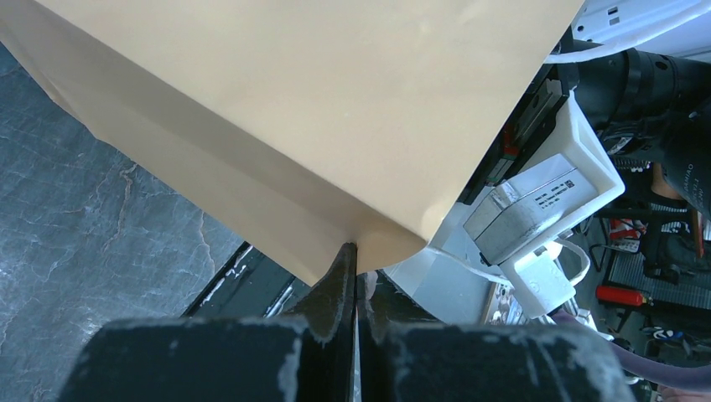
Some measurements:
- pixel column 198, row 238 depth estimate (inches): 12.4
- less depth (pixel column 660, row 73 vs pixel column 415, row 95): pixel column 415, row 95
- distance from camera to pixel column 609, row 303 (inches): 144.1
